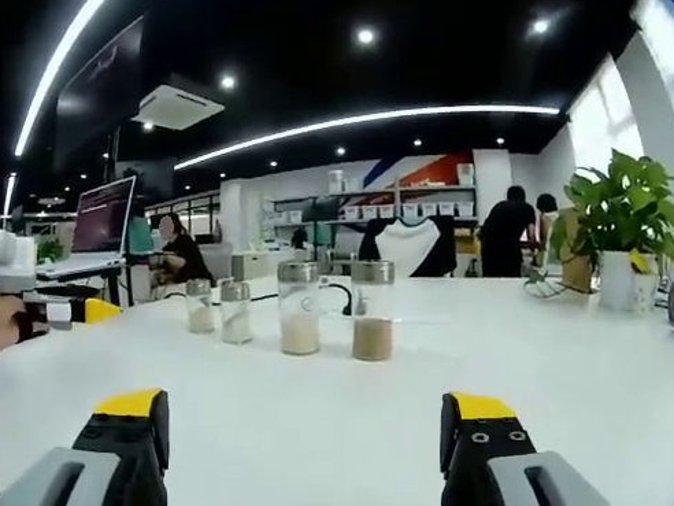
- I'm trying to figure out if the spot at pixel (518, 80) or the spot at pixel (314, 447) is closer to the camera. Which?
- The spot at pixel (314, 447) is the nearer one.
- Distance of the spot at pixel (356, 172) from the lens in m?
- 5.43 m or so.
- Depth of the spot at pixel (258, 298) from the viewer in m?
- About 0.73 m.
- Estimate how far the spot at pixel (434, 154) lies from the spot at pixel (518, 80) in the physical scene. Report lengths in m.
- About 2.33 m.
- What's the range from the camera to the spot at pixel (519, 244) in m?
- 2.11 m from the camera.
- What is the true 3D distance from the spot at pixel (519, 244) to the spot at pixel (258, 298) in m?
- 2.25 m or so.
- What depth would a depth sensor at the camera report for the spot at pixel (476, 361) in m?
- 0.32 m from the camera.
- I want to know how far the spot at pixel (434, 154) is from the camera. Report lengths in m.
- It's roughly 4.87 m from the lens.
